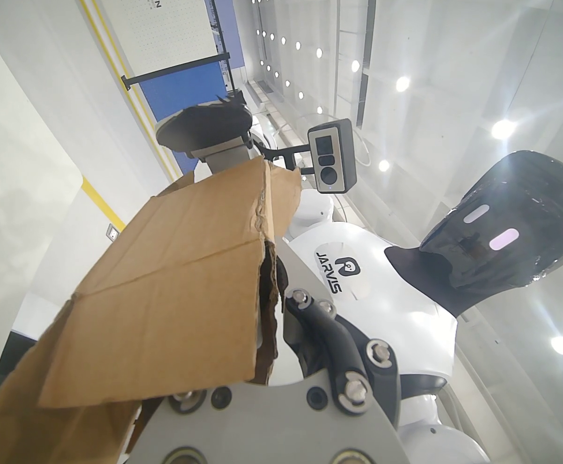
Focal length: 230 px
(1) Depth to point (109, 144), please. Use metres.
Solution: ~1.783 m.
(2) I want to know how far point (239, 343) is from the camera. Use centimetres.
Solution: ~5.9 cm.
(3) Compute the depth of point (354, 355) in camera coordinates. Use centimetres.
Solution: ~6.6 cm.
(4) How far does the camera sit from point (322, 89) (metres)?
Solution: ~6.248 m.
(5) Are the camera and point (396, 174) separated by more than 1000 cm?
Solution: No.
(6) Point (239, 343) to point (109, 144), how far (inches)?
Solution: ~93.3 in.
